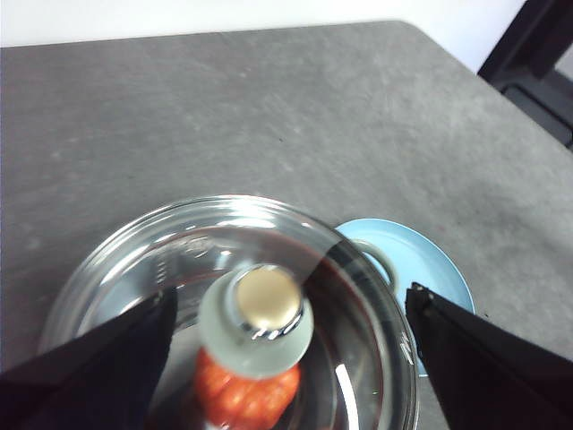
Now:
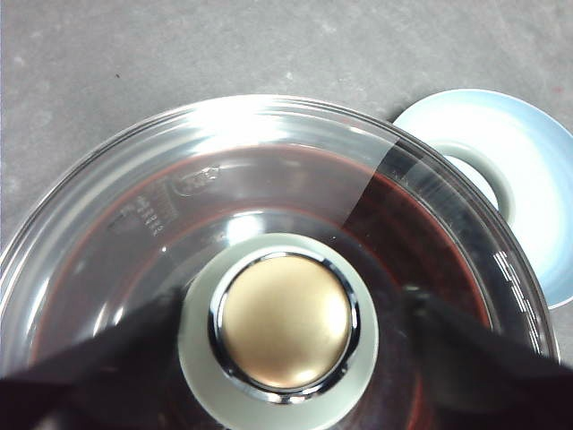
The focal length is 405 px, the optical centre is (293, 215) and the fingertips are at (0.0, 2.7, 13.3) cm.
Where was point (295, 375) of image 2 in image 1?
[270, 323]
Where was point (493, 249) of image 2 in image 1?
[388, 312]
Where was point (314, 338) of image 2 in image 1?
[281, 307]
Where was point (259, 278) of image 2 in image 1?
[255, 277]
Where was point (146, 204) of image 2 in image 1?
[162, 257]
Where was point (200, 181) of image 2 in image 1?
[201, 247]
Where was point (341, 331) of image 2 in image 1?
[295, 308]
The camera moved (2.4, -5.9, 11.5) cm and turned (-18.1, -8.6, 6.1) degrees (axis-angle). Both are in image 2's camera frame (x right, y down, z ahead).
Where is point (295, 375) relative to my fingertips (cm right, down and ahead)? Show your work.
Match in image 1: (270, 323)
Lens distortion: small
Corrected for the turn = (270, 323) rotated by (18.1, 8.6, -6.1) degrees = (336, 191)
Disparity in y = 191 - 375 = -184 px
Pixels from centre = 191 - 215 = -24 px
Depth = (focal length * move down - pixels from centre * move ahead) / disparity = (405 * (-5.9) - (-24) * 11.5) / (-184) = (-2389.5 - (-276)) / (-184) = -2113.5 / (-184) = 11.5 cm
Right of the camera = (x - centre x) * depth / focal length = (295 - 293) * 11.5 / 405 = 0.1 cm
Down from the camera = (y - centre y) * depth / focal length = (375 - 215) * 11.5 / 405 = 4.5 cm
Offset = (right, down, depth) - fingertips = (0.1, 4.5, 11.5) - (0.0, 2.7, 13.3) = (0.1, 1.8, -1.8) cm
If I closed now, would that point be between the fingertips? maybe
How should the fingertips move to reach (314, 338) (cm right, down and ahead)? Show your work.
Match in image 1: (281, 307)
Lens distortion: small
Corrected for the turn = (281, 307) rotated by (18.1, 8.6, -6.1) degrees = (345, 175)
Disparity in y = 175 - 338 = -163 px
Pixels from centre = 175 - 215 = -40 px
Depth = (focal length * move down - pixels from centre * move ahead) / disparity = (405 * (-5.9) - (-40) * 11.5) / (-163) = (-2389.5 - (-460)) / (-163) = -1929.5 / (-163) = 11.8 cm
Right of the camera = (x - centre x) * depth / focal length = (314 - 293) * 11.8 / 405 = 0.6 cm
Down from the camera = (y - centre y) * depth / focal length = (338 - 215) * 11.8 / 405 = 3.6 cm
Offset = (right, down, depth) - fingertips = (0.6, 3.6, 11.8) - (0.0, 2.7, 13.3) = (0.6, 0.9, -1.5) cm
If I closed now, would that point be between the fingertips? yes
